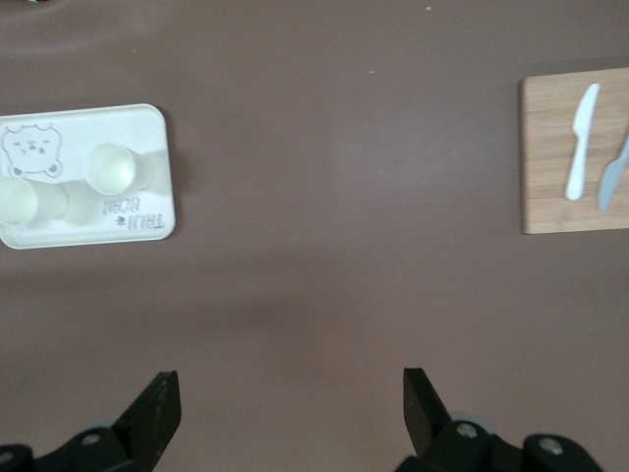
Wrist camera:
estimated depth of the surface at [539, 234] ... 0.602 m
the surface at [40, 265] camera depth ... 0.656 m
the surface at [379, 144] range from camera ... 0.603 m
line length the surface at [379, 144] to the surface at [145, 235] ... 0.413 m
distance from camera to the surface at [496, 370] ... 0.628 m
